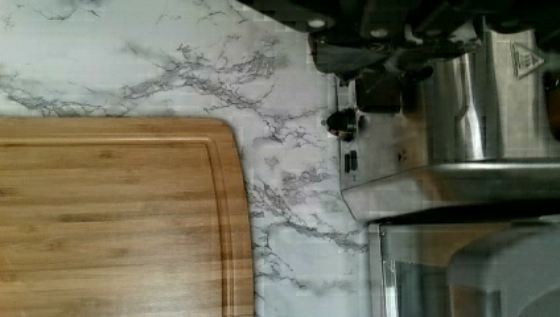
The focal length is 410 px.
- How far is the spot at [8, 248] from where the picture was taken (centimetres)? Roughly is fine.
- 32 centimetres
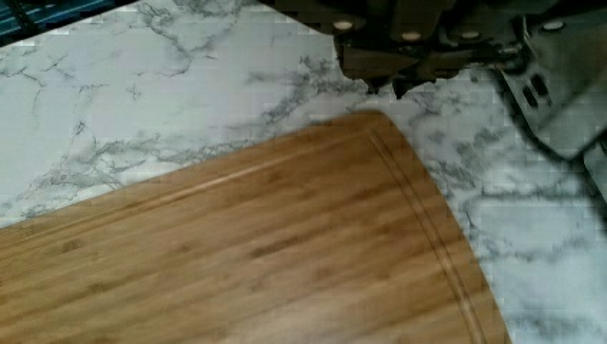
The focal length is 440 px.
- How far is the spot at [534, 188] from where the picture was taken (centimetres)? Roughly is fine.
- 35 centimetres
